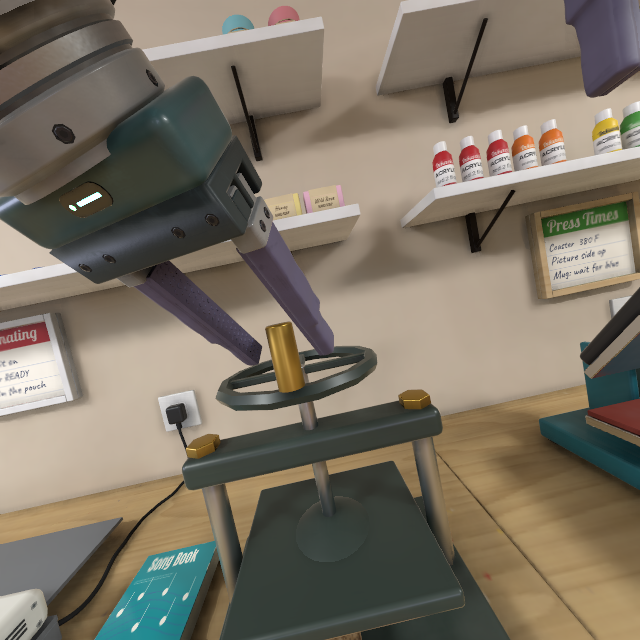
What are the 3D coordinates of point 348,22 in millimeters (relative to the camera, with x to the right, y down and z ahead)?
(63, -662, 580)

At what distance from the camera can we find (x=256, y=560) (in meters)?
0.256

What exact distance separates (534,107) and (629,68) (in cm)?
71.9

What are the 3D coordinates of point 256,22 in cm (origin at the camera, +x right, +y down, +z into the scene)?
(-14.0, -65.5, 57.3)

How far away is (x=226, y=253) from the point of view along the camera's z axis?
0.504m

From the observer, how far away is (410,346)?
62.6 cm

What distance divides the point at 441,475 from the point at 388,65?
774 millimetres

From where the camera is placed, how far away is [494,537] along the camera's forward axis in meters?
0.323

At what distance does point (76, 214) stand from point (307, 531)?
319mm

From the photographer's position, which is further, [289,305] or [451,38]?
[451,38]

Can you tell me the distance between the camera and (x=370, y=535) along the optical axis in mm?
257

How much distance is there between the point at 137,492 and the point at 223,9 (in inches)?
42.59

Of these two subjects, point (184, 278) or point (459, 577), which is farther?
point (459, 577)

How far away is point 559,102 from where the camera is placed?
1.986 feet

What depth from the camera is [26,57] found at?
0.056m

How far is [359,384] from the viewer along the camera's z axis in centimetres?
62.7

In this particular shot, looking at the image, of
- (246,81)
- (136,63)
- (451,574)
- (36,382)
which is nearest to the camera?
(136,63)

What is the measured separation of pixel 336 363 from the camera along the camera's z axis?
0.865ft

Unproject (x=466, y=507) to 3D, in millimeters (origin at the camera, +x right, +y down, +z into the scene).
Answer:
(210, 268, 373)

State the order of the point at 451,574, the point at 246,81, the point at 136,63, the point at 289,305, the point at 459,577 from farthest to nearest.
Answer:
1. the point at 246,81
2. the point at 459,577
3. the point at 451,574
4. the point at 289,305
5. the point at 136,63

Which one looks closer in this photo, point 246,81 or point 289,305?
point 289,305

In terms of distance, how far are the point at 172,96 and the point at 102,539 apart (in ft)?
2.042

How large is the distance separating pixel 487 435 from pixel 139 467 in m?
0.781
